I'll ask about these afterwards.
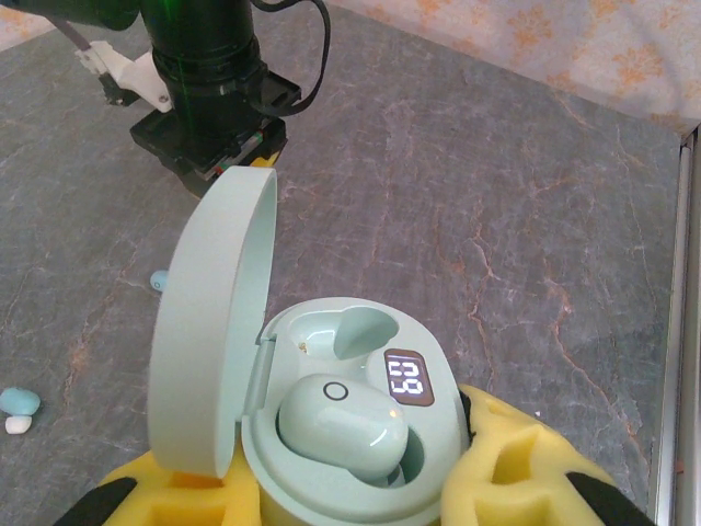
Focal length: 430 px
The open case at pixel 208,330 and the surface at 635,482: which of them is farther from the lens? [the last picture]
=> the surface at 635,482
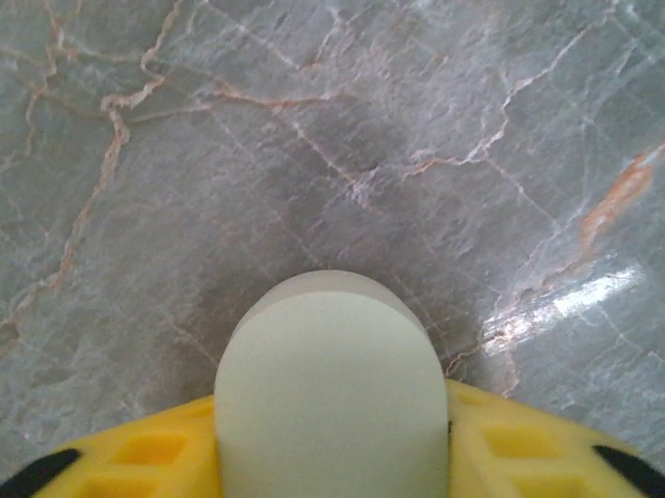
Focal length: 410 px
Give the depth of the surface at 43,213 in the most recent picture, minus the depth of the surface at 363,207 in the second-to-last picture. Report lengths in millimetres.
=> -298 mm
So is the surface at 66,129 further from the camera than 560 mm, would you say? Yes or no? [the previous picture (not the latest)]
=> no
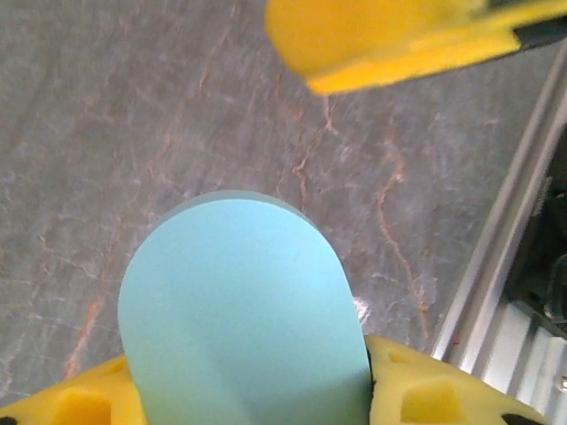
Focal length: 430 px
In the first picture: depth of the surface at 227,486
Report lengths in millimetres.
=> approx. 60 mm
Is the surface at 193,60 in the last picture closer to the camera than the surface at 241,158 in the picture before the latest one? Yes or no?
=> no
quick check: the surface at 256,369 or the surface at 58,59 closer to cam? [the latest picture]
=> the surface at 256,369
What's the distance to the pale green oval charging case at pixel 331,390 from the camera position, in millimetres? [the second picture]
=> approx. 66 mm
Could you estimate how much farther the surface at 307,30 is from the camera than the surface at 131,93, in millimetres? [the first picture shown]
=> approx. 263 mm
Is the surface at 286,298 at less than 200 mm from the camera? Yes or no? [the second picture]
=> yes
